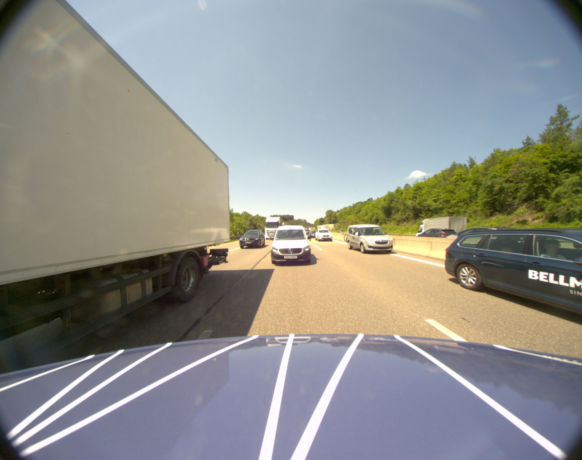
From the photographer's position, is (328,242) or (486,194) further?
(486,194)

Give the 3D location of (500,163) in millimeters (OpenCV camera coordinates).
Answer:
(38912, -12833, 38161)

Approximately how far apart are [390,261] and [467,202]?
157 feet

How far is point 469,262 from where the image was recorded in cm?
473

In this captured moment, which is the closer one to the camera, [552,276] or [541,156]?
[552,276]

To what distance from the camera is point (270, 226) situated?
116 ft

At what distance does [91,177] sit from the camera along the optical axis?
7.72 feet

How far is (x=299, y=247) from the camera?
876 cm

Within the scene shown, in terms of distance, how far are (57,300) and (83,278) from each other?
0.61 metres

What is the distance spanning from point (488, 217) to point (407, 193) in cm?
3366

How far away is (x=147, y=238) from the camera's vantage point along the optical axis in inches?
127

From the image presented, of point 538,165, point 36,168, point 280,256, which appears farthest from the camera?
point 538,165

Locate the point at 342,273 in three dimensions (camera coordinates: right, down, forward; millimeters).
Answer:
(1885, 1541, 7683)

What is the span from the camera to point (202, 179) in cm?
532

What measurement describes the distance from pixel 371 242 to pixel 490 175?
131ft

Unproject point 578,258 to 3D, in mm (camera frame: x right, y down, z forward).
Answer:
(4244, 394, 3029)

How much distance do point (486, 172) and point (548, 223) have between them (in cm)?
1352

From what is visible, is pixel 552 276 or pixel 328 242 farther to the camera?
pixel 328 242

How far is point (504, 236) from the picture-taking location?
4.54m

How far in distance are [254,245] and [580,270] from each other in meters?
16.6

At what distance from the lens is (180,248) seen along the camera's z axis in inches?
164

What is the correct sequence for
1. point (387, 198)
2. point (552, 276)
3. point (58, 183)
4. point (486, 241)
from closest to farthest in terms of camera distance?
point (58, 183) → point (552, 276) → point (486, 241) → point (387, 198)

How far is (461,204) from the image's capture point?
43.2 metres
